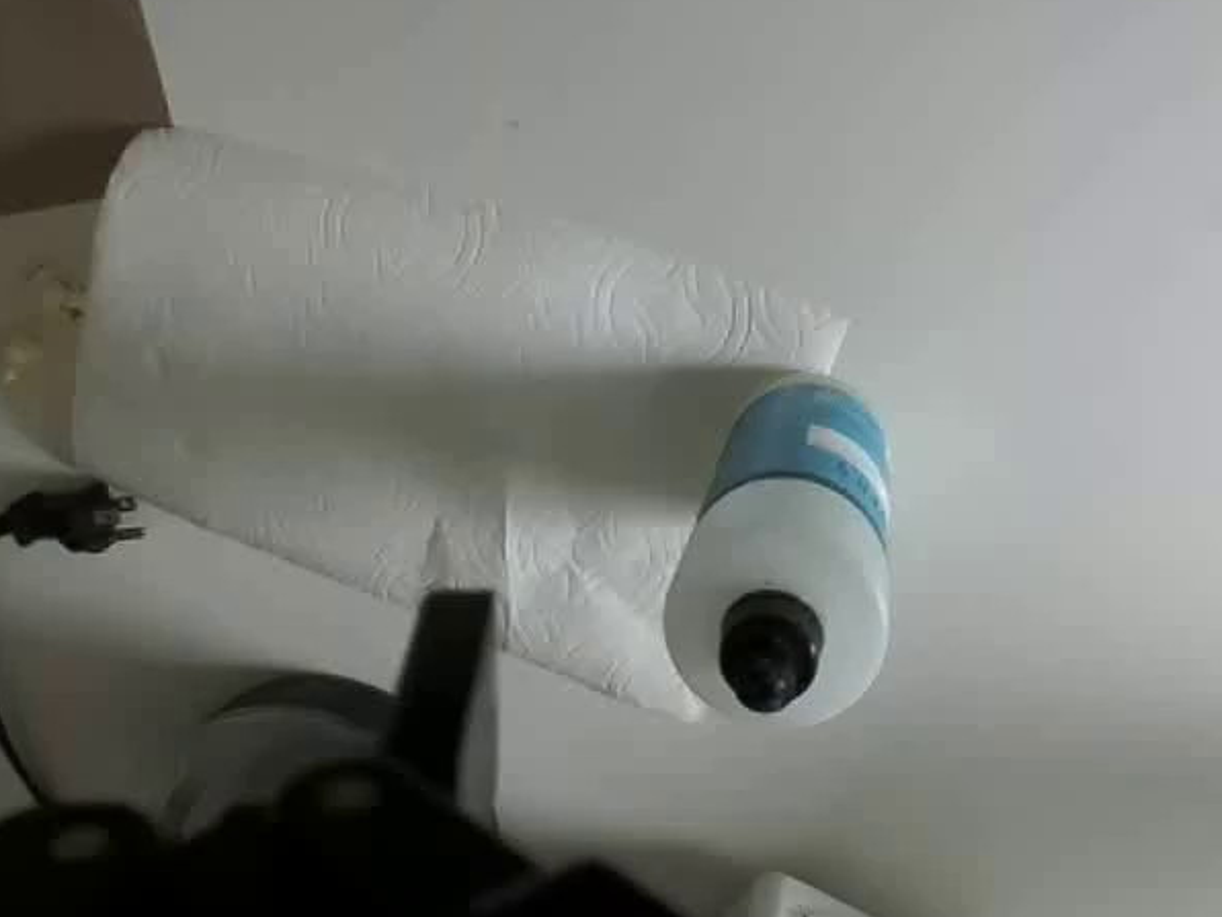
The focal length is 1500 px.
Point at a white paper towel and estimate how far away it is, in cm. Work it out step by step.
Pixel: (413, 382)
Endpoints: (360, 587), (496, 206)
Size in the image = √((496 − 360)² + (587 − 206)²) = 405 px
True size ≈ 16.8 cm
Depth = focal length × true size / size in the image = 1500 × 16.8 / 405 = 62.2 cm
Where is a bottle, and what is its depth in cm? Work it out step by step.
Pixel: (778, 597)
Endpoints: (685, 549), (884, 549)
Size in the image = 884 − 685 = 199 px
True size ≈ 5.8 cm
Depth = focal length × true size / size in the image = 1500 × 5.8 / 199 = 43.7 cm
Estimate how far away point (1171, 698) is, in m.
0.576
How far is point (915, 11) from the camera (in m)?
0.519
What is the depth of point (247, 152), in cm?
57.7
